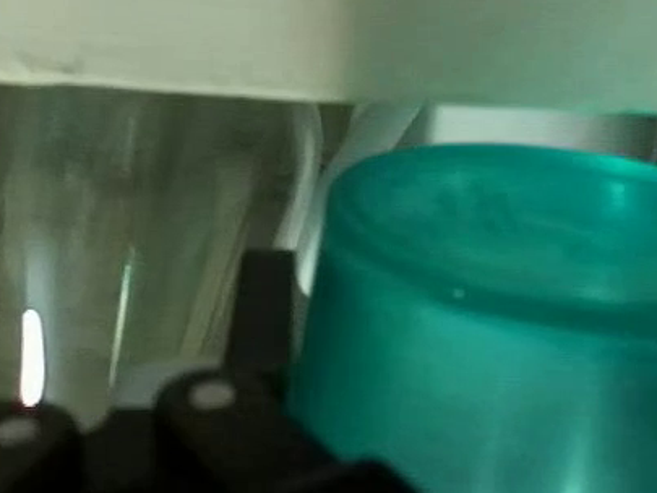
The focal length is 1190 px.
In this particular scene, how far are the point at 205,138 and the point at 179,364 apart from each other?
0.167 ft

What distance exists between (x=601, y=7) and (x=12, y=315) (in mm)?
143

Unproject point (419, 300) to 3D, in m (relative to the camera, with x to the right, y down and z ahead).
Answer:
(0.011, 0.006, 0.140)

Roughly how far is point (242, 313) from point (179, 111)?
0.327ft

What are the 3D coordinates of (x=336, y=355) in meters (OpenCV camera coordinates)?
(0.001, 0.014, 0.150)

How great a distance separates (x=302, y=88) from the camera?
0.148m

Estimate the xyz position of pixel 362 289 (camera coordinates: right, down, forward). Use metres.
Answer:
(0.004, 0.005, 0.146)

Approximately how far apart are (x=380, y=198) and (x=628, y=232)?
0.034 meters

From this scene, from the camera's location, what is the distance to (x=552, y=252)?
0.497ft

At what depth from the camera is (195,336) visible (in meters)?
0.252

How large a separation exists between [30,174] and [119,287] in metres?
0.029

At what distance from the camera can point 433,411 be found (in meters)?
0.142

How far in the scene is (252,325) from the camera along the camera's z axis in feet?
0.451

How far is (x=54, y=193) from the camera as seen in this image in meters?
0.236

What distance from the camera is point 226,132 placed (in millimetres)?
234

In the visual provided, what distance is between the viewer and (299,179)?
242 millimetres

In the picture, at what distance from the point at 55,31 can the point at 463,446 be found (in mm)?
68

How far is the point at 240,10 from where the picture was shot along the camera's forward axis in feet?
0.463
